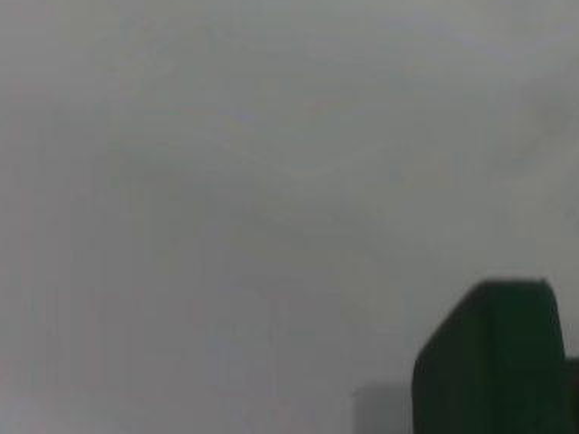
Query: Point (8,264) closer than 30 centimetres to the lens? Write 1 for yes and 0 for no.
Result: 0
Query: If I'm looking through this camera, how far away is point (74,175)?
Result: Approximately 45.8 centimetres.
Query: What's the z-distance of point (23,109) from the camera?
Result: Approximately 47.9 centimetres.
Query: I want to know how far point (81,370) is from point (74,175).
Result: Approximately 9.8 centimetres.
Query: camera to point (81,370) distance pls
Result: Approximately 41.5 centimetres.
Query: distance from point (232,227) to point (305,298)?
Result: Approximately 5.0 centimetres.
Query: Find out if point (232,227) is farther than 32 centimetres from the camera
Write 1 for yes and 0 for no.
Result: 1
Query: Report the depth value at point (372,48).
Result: Approximately 46.5 centimetres.
